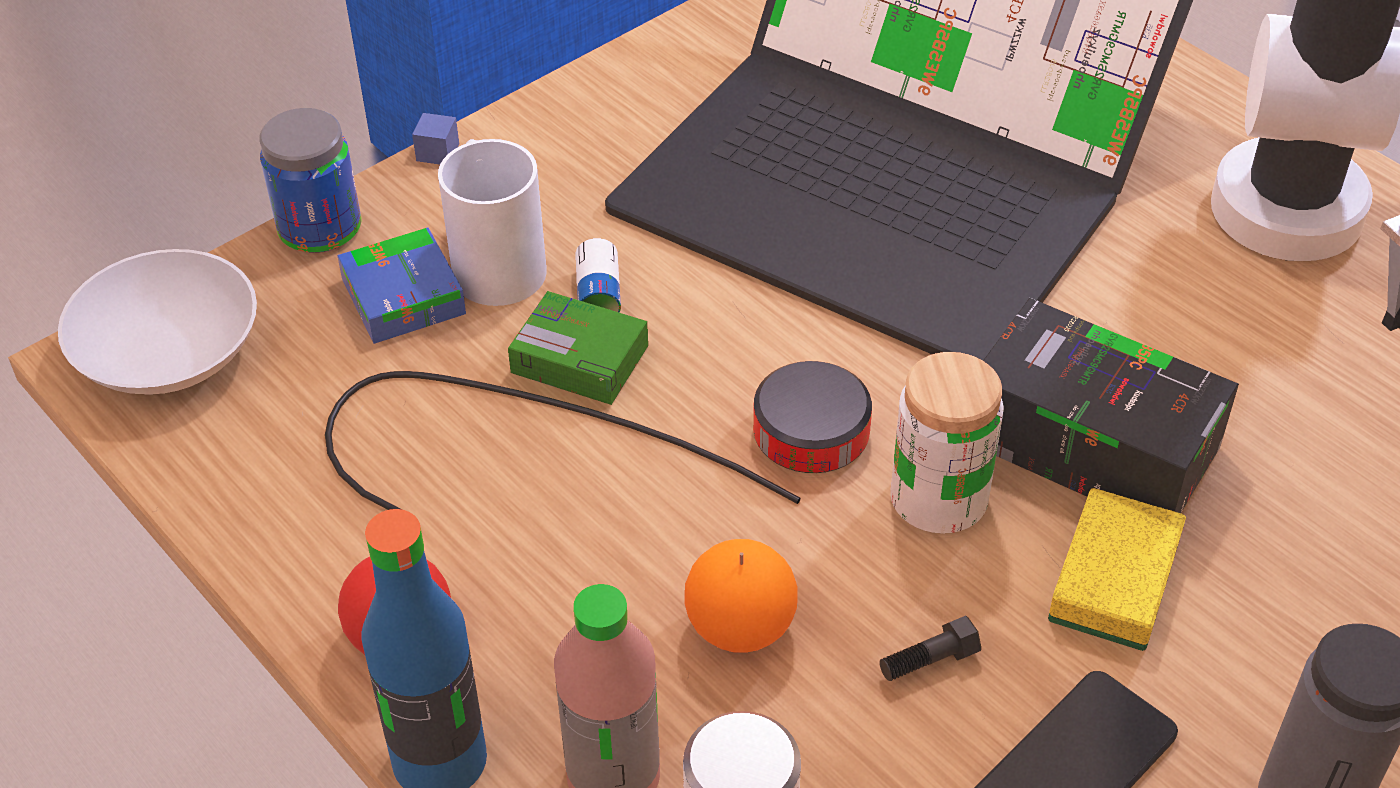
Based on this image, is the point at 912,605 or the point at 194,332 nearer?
the point at 912,605

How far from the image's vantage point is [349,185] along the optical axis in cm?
148.9

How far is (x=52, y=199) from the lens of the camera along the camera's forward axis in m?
2.653

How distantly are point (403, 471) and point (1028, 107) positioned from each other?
60.0cm

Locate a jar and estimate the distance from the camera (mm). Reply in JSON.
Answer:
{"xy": [946, 442], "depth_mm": 1241}

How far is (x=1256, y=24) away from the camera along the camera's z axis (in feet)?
9.525

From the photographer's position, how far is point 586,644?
1.067m

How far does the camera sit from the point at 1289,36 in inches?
55.31

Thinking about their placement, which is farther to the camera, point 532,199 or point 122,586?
point 122,586

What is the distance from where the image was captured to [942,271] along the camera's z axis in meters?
1.478

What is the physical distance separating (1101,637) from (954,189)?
440 mm

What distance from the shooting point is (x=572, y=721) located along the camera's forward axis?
1106mm

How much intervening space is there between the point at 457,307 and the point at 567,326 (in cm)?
9.8

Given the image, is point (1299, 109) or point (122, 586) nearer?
point (1299, 109)

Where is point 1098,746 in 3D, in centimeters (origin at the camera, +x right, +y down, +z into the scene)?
(25.1, 22.2, 119.1)

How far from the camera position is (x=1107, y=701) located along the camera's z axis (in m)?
1.213

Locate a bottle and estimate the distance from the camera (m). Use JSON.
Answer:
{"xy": [420, 663], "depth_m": 1.075}

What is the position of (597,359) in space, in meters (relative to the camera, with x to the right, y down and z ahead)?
(-0.075, -0.025, 1.394)

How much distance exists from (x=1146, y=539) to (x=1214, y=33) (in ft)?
5.918
